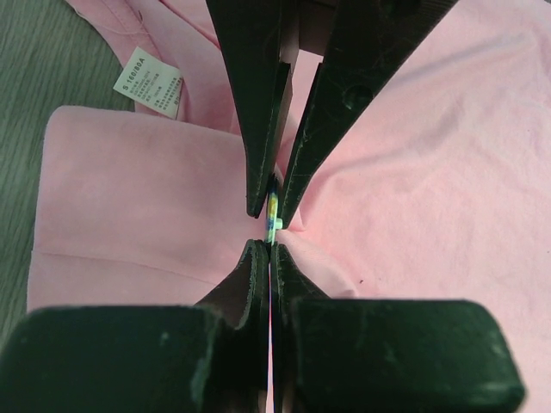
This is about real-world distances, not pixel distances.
Q: distance between the point at 345,172 and the point at 516,179? roughly 17.9 cm
Q: distance between the point at 141,200 and the point at 108,118? roughly 5.2 cm
Q: distance between the point at 524,19 and the point at 279,49? roughly 37.2 cm
Range to the point at 141,200? roughly 20.2 cm
Give the depth of the point at 524,19 relative to the camera. roughly 33.2 cm
